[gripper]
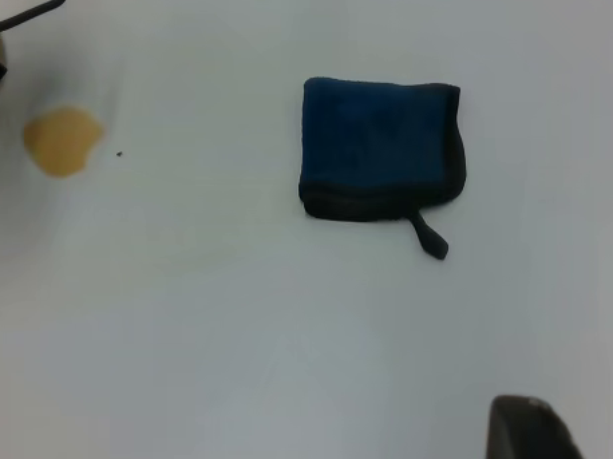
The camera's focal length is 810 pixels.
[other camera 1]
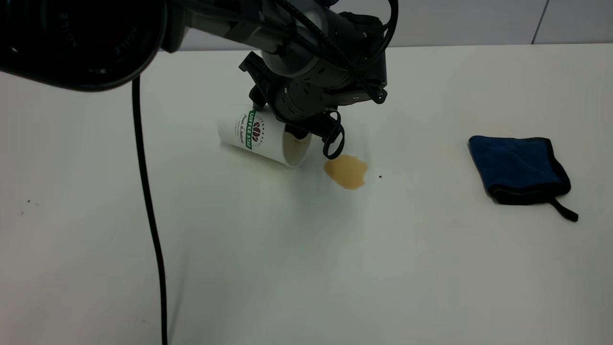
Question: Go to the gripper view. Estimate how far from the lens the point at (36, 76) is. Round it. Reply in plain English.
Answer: Somewhere near 64 cm.

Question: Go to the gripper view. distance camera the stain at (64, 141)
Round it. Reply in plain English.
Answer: About 61 cm from the camera.

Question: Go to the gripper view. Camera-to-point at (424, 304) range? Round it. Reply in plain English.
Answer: The camera is 53 cm from the point at (424, 304).

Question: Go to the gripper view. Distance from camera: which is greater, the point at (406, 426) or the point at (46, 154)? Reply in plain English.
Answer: My answer is the point at (46, 154).

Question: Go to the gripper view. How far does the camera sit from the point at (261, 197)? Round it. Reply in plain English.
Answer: Depth: 57 cm.

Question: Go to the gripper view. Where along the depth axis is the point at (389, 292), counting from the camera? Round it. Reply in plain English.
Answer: Looks like 53 cm.

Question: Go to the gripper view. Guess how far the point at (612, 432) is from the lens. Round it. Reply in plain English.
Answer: Close to 48 cm.

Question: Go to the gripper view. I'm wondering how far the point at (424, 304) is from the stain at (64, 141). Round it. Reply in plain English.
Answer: roughly 29 cm

